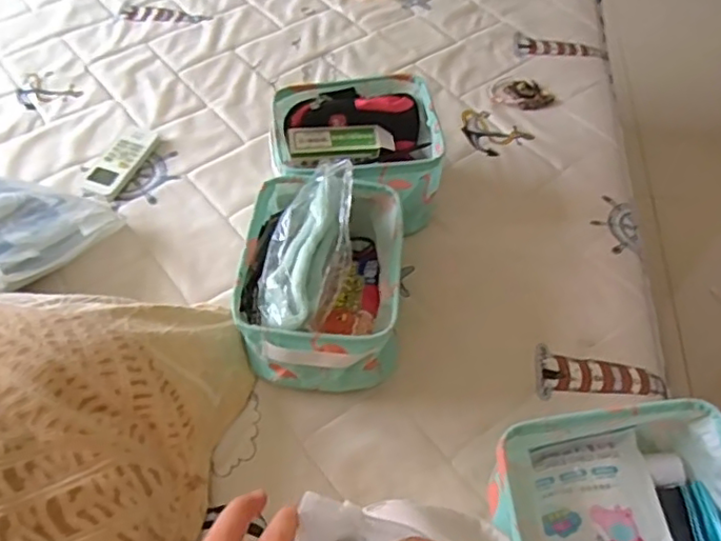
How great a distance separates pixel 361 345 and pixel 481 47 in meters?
0.66

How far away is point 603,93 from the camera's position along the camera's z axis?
100.9 centimetres

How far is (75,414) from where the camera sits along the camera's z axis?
1.779 ft

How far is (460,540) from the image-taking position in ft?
1.73

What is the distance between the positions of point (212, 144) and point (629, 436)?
2.176ft

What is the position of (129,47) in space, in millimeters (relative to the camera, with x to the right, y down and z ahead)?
(-381, -368, 1049)

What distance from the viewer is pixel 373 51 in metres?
1.05

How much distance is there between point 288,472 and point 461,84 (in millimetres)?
657

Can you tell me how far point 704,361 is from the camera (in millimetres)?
1214

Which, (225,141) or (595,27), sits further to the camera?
(595,27)

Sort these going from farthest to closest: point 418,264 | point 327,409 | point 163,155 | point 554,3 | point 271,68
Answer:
point 554,3 → point 271,68 → point 163,155 → point 418,264 → point 327,409

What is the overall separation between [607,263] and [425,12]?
0.59 meters

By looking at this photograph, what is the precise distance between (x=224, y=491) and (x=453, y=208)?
45.3cm

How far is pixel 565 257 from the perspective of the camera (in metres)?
0.81

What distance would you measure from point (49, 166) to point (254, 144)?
0.29 metres

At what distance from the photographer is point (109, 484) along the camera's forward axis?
0.53 meters

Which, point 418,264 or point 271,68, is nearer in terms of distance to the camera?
point 418,264

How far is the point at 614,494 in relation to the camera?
0.58m

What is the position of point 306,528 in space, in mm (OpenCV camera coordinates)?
(-28, 135, 332)

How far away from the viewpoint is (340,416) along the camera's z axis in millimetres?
682

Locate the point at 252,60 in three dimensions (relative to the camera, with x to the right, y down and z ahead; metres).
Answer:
(-0.177, -0.342, 1.035)

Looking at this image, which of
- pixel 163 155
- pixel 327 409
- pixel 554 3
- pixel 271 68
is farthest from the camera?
pixel 554 3

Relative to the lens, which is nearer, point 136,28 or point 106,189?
point 106,189
